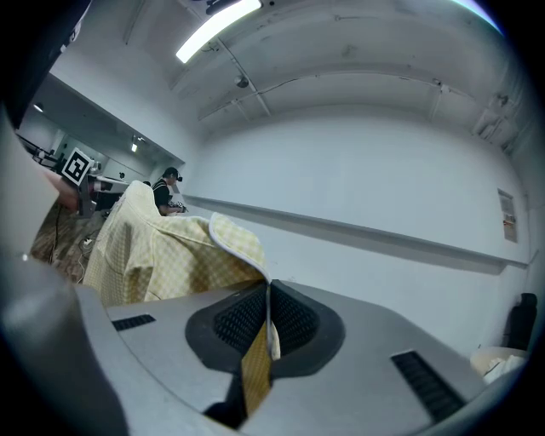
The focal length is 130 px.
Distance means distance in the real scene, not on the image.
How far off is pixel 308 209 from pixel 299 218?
5.39 inches

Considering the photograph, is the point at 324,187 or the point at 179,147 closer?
the point at 324,187

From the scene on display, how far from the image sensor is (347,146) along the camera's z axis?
3.512 feet

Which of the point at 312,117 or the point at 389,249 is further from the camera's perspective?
the point at 312,117

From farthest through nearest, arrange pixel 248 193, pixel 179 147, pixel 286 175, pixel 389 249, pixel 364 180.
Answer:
pixel 179 147 > pixel 248 193 > pixel 286 175 > pixel 364 180 > pixel 389 249

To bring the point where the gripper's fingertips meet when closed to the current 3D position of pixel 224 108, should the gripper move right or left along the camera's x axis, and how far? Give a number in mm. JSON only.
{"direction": "left", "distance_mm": 868}

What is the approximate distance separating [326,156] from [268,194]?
0.70m

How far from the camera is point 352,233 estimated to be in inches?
37.74

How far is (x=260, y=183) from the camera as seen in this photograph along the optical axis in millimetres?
1433

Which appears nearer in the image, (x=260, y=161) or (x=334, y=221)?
(x=334, y=221)

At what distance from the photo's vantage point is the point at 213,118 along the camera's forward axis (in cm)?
213.6

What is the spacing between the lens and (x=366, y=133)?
1.00 metres

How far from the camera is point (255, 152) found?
161.3 centimetres

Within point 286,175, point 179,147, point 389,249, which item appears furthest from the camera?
point 179,147

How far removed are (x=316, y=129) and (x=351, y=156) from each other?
573 mm

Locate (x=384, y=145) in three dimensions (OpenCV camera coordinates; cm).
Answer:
(106.2, -69.8, 89.7)

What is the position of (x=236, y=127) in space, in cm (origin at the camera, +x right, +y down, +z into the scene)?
(-68.0, -172.1, 208.8)

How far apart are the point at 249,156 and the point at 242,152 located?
8.07 inches

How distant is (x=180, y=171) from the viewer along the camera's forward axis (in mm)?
2335

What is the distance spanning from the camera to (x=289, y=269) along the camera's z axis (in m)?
1.14

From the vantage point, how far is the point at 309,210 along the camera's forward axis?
1.10 meters

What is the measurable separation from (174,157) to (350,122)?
304.3cm

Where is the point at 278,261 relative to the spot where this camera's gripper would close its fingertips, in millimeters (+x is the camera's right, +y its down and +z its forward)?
(60, 363, 1100)

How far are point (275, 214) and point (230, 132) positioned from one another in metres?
1.96

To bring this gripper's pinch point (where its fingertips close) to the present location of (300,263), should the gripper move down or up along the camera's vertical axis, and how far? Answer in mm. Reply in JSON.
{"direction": "down", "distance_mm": 349}

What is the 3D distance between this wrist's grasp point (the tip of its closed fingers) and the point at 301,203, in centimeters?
109.2

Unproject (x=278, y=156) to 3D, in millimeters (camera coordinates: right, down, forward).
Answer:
(64, -731, 1423)
